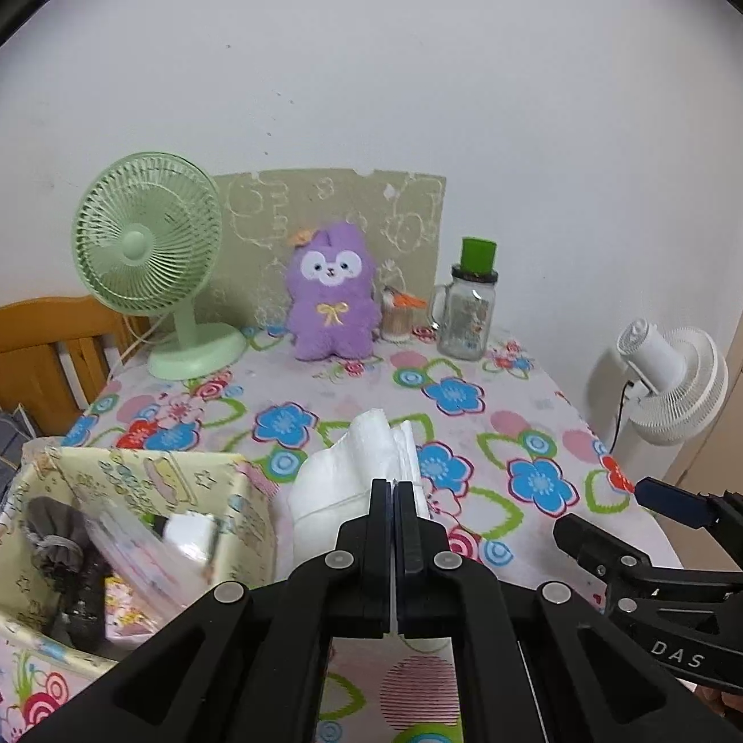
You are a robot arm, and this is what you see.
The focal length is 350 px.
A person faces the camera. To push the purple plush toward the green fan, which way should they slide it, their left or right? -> Right.
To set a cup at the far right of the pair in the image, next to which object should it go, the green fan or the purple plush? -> The purple plush.
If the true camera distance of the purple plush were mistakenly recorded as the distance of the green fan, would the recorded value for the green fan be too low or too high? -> Too high.
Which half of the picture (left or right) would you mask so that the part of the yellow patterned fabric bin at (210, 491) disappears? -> Left.
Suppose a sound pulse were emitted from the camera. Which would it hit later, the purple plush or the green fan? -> The purple plush.
